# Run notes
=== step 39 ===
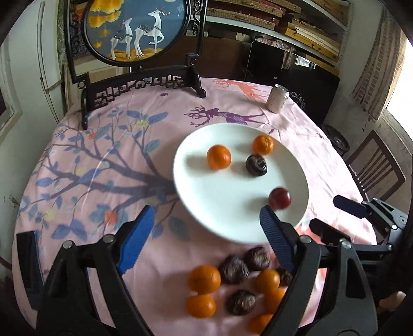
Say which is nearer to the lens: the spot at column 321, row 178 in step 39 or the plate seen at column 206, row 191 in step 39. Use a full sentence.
Comparing the spot at column 321, row 178 in step 39 and the plate seen at column 206, row 191 in step 39, the smaller distance from the camera belongs to the plate seen at column 206, row 191 in step 39.
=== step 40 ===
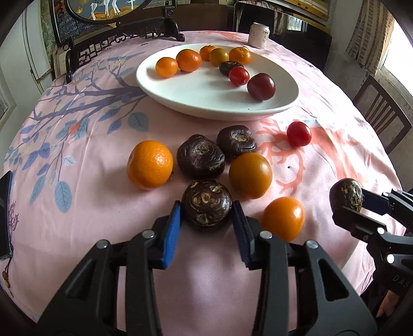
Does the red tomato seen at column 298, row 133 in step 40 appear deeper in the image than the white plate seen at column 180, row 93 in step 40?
No
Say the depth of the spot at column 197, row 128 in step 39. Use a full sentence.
The camera depth at the spot at column 197, row 128 in step 39 is 36.1 centimetres.
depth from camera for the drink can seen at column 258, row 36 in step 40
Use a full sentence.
The camera depth at the drink can seen at column 258, row 36 in step 40 is 36.0 centimetres.
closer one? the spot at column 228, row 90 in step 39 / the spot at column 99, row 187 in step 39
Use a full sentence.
When the spot at column 228, row 90 in step 39 and the spot at column 99, row 187 in step 39 are compared by distance to the camera, the closer is the spot at column 99, row 187 in step 39.
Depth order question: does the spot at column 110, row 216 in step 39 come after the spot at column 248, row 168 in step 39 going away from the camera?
No
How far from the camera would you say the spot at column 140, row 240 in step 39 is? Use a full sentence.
The range from the camera to the spot at column 140, row 240 in step 39 is 8.7 centimetres.
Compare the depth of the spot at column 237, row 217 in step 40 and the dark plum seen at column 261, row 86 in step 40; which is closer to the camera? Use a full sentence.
Weighing the spot at column 237, row 217 in step 40 against the dark plum seen at column 261, row 86 in step 40 for camera distance, the nearer is the spot at column 237, row 217 in step 40.
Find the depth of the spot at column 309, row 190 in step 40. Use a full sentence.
From where the picture was taken, the spot at column 309, row 190 in step 40 is about 13.8 centimetres away.
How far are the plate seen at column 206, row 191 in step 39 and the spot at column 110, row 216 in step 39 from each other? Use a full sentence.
Measured in 3D, the distance from the plate seen at column 206, row 191 in step 39 to the spot at column 110, row 216 in step 39 is 16.3 centimetres.
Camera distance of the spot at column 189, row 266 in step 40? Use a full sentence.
The image puts the spot at column 189, row 266 in step 40 at a depth of 9.9 centimetres.
